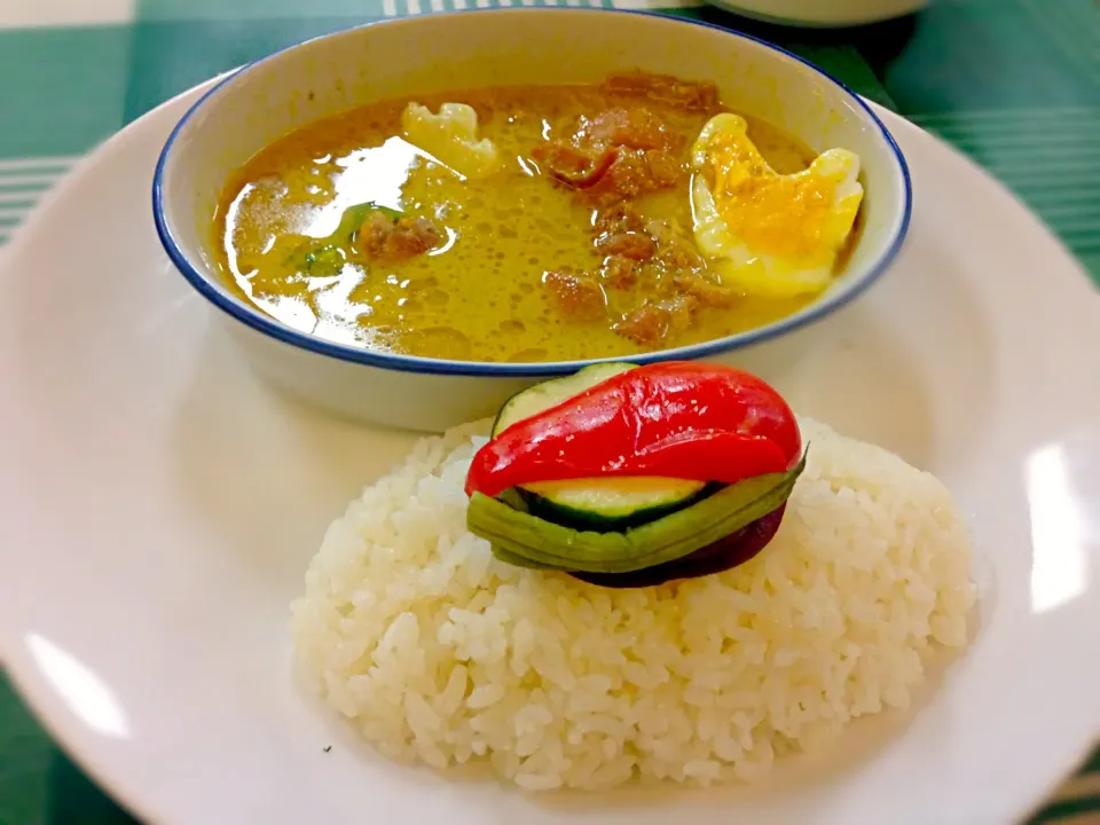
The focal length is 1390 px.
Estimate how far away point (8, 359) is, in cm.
31.8
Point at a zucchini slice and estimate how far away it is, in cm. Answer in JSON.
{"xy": [594, 492], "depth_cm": 25.6}
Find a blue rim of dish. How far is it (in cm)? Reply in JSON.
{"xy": [525, 367], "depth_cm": 29.2}
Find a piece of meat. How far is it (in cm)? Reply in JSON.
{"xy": [615, 155], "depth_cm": 38.3}
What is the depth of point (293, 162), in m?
0.384
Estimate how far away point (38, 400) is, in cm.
31.3
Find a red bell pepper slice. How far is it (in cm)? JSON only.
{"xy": [649, 432], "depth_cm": 25.9}
